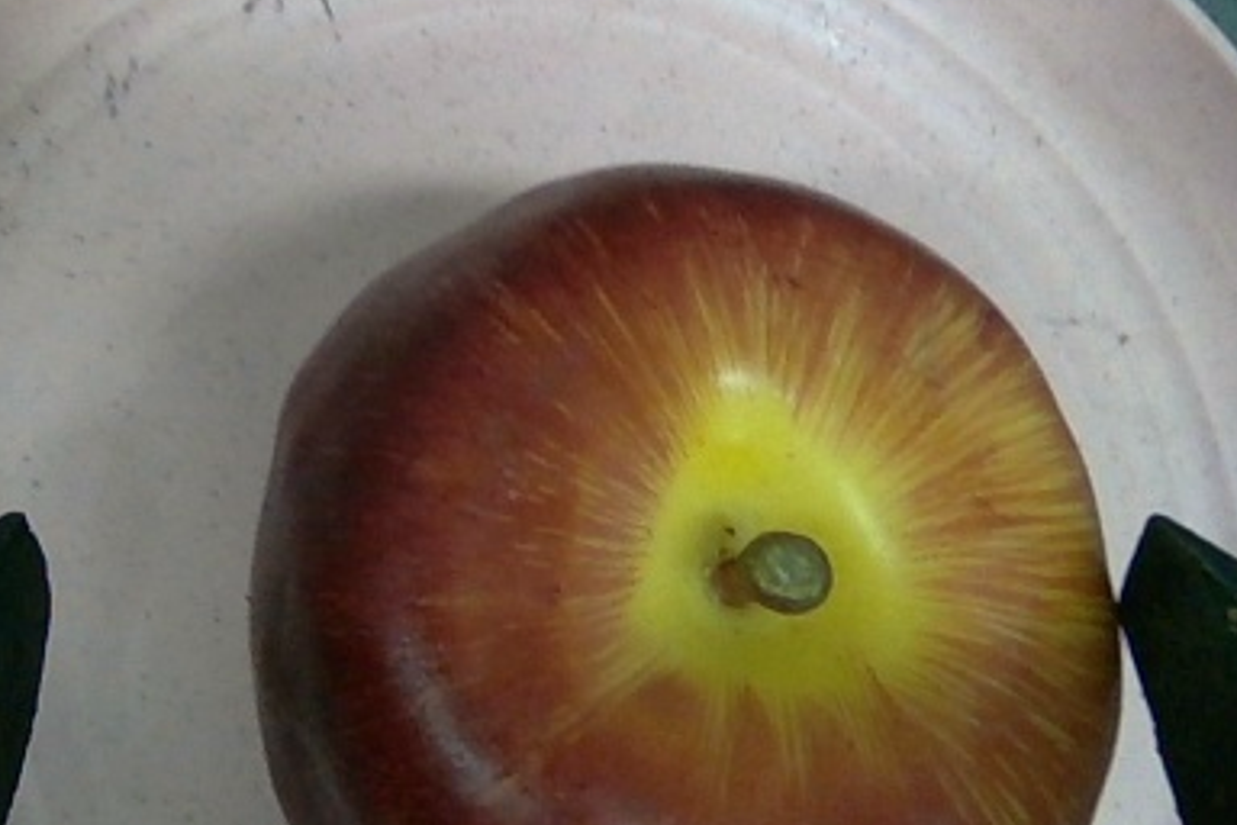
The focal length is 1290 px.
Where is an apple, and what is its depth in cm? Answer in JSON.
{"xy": [684, 617], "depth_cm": 9.4}
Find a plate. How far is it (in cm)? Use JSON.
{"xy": [230, 153], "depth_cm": 16.6}
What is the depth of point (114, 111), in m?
0.162
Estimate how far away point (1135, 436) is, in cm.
18.8
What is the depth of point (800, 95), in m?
0.189
